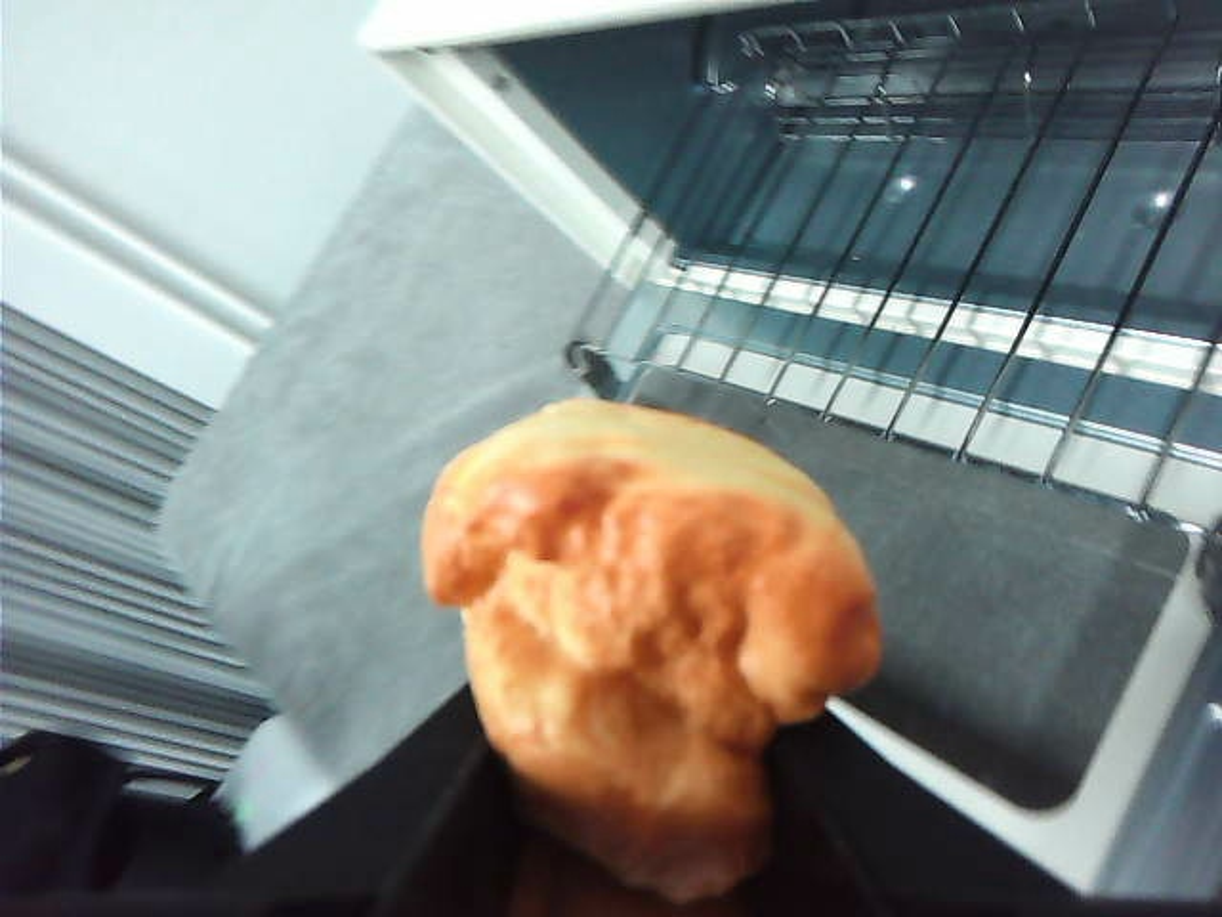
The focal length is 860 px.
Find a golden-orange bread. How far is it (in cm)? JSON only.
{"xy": [663, 591], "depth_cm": 7.9}
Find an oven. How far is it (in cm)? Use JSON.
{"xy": [1028, 371], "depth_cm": 29.9}
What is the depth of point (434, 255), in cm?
64.8
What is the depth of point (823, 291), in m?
0.330
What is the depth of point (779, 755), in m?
0.087
